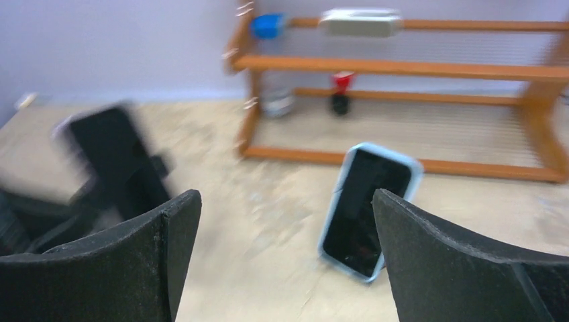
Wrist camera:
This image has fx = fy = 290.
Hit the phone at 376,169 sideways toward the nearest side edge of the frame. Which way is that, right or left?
right
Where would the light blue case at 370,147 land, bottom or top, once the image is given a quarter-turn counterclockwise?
top
